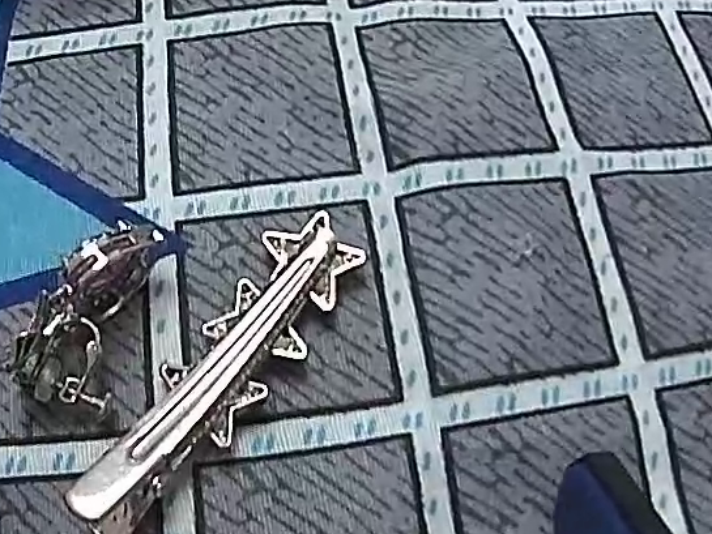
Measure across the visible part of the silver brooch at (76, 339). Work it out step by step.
Physical span ≈ 2.9 cm
Edges: (58, 404), (108, 229)
Span in pixels = √((108 − 58)² + (404 − 229)²) = 182 px
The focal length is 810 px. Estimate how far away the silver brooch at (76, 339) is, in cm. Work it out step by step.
Distance from the camera = focal length × physical span / span in pixels = 810 × 2.9 / 182 = 12.9 cm
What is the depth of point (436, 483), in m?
0.119
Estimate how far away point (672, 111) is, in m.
0.154
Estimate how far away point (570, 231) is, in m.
0.140
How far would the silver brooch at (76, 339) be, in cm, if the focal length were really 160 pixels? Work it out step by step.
Distance from the camera = focal length × physical span / span in pixels = 160 × 2.9 / 182 = 2.5 cm
